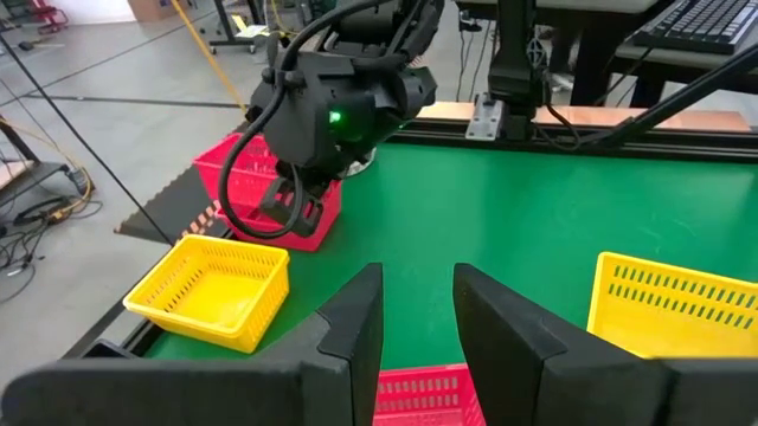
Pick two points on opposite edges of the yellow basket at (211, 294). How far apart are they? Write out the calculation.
True size ≈ 15.4 cm
Edge pixels: (152, 269), (279, 305)
Size in the image = √((279 − 152)² + (305 − 269)²) = 132 px
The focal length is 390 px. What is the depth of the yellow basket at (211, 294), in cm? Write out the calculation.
Distance from the camera = focal length × true size / size in the image = 390 × 15.4 / 132 = 45.5 cm
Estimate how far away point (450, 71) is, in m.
3.04
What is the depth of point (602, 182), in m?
0.56
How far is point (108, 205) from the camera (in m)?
2.21
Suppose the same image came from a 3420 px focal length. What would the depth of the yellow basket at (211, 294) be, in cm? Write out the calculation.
Distance from the camera = focal length × true size / size in the image = 3420 × 15.4 / 132 = 399.0 cm
